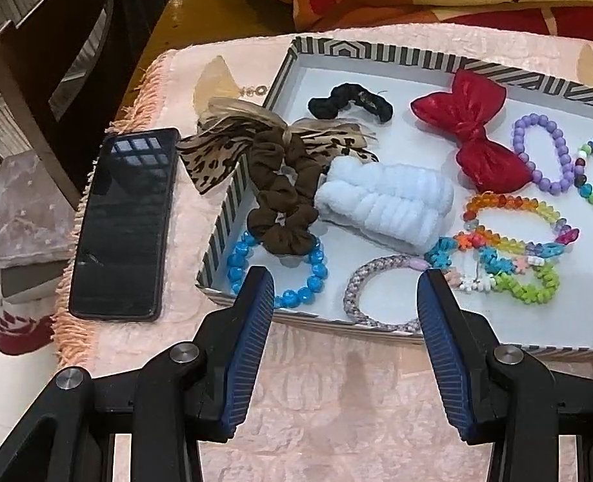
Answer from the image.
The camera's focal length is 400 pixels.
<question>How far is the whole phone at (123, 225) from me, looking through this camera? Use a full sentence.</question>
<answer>The picture puts the whole phone at (123, 225) at a depth of 278 millimeters.</answer>
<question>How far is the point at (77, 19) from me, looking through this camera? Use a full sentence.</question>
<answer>The picture puts the point at (77, 19) at a depth of 352 millimeters.</answer>
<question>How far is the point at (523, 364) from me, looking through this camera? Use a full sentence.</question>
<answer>The picture puts the point at (523, 364) at a depth of 71 millimeters.</answer>
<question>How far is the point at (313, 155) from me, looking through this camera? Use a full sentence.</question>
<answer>The picture puts the point at (313, 155) at a depth of 274 millimeters.</answer>
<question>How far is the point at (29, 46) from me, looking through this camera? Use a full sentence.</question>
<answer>The picture puts the point at (29, 46) at a depth of 275 millimeters.</answer>
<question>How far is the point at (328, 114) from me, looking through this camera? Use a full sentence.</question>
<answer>The picture puts the point at (328, 114) at a depth of 274 millimeters.</answer>
